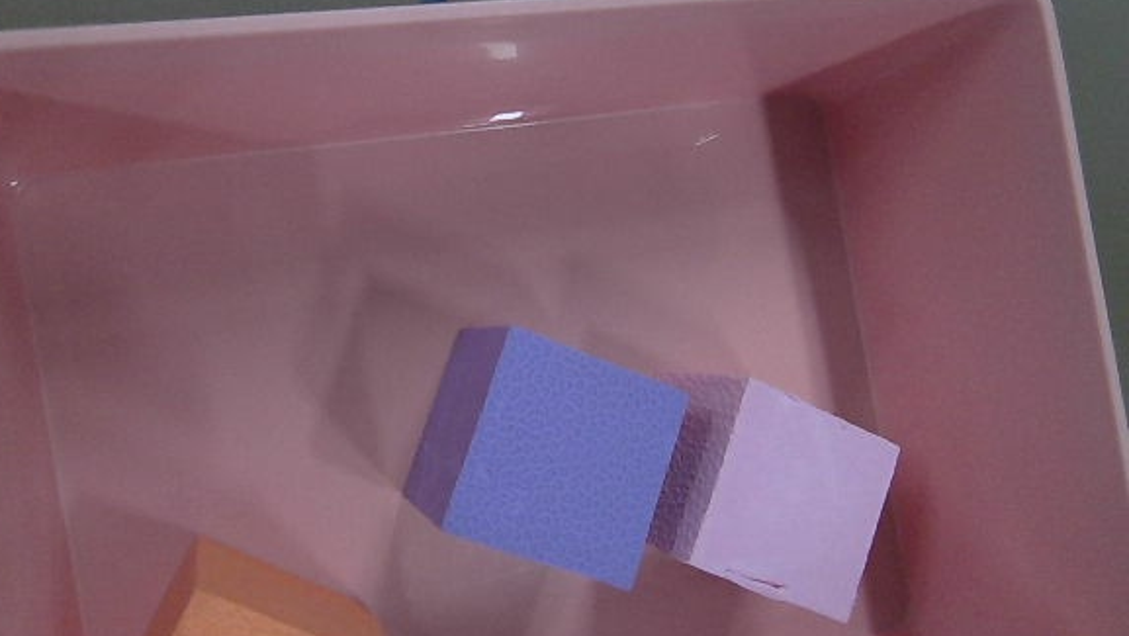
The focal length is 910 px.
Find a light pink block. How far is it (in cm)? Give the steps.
Pixel: (773, 488)
Edge pixels: (732, 580), (792, 398)
Span in the image = sqrt((792 - 732)**2 + (580 - 398)**2) = 192 px
Physical span ~ 6.0 cm
Distance = focal length * physical span / span in the image = 910 * 6.0 / 192 = 28.4 cm
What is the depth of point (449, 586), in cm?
31.2
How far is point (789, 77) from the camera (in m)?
0.34
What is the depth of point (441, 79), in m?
0.27
